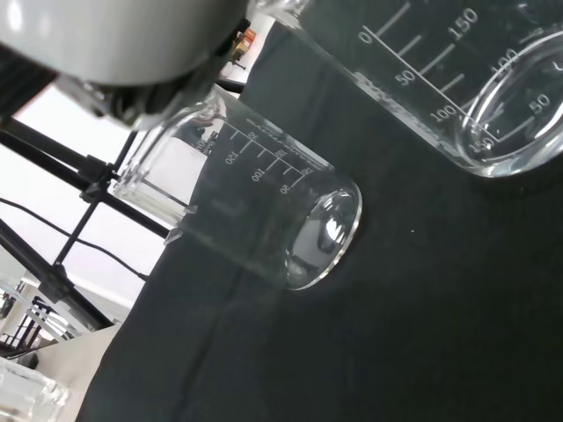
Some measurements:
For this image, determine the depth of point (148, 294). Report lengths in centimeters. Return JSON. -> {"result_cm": 50.0}
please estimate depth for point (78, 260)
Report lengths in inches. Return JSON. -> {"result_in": 81.8}
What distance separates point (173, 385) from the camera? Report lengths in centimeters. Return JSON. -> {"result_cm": 32.8}
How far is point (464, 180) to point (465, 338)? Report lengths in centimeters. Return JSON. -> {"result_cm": 6.4}
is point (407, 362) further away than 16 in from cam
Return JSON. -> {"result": false}
